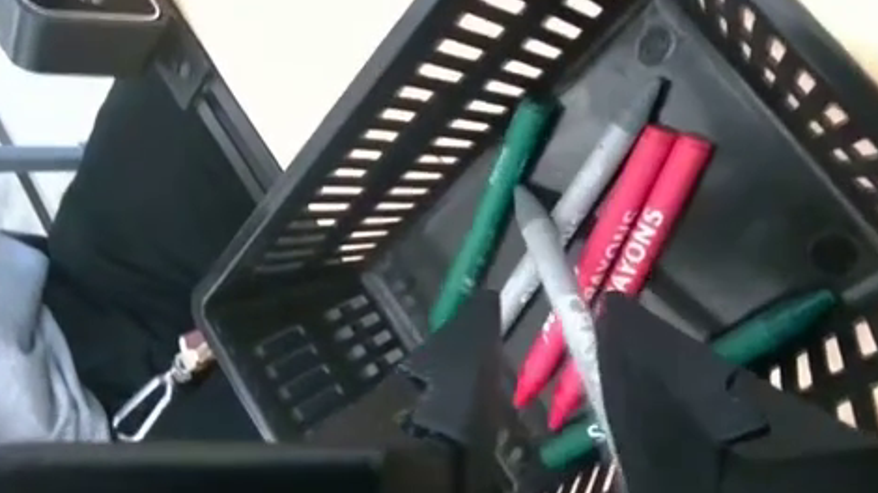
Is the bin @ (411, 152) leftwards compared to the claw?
Yes.
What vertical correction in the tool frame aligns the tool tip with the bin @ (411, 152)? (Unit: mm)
16 millimetres up.
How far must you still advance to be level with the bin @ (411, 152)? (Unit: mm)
52 millimetres.
